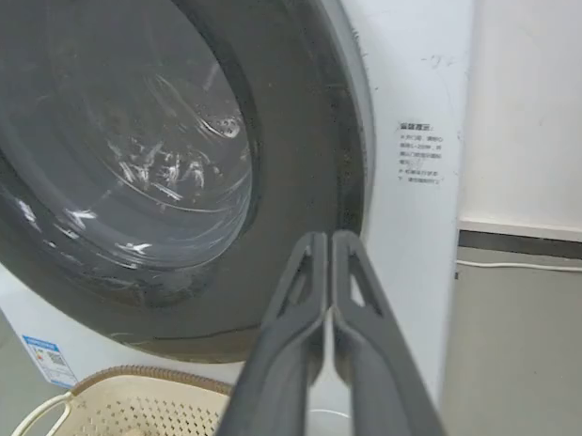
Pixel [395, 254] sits 37.2 cm from the camera.
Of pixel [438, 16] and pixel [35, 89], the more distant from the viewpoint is pixel [35, 89].
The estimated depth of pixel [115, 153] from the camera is 49.2 cm.
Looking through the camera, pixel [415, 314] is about 39.9 cm away.
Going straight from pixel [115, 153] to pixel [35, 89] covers 9.5 cm.
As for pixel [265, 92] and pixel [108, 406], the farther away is pixel [108, 406].
